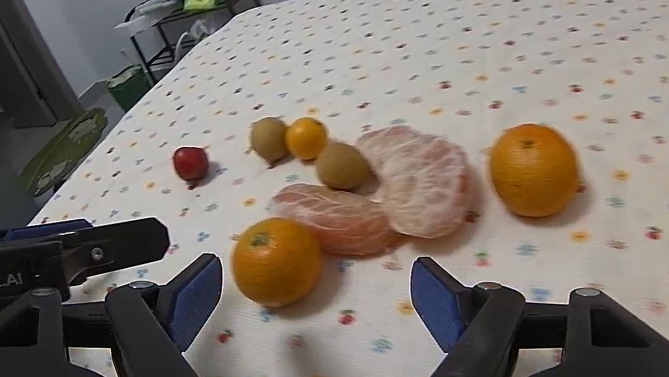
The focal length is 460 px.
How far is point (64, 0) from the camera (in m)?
2.263
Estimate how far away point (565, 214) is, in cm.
18.3
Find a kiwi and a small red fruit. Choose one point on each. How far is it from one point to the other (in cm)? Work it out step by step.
Kiwi: at (342, 167), depth: about 23.2 cm
Small red fruit: at (191, 163), depth: about 28.3 cm
Gap across the image: about 9.3 cm
Depth gap = 28.3 - 23.2 = 5.1 cm
Straight-line distance = sqrt(gap across the image^2 + depth gap^2) = sqrt(9.3^2 + 5.1^2) = 10.6 cm
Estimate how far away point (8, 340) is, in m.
0.067
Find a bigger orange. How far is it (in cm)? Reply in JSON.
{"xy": [534, 170], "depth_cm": 17.2}
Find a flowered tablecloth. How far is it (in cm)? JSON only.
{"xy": [514, 44], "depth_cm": 30.7}
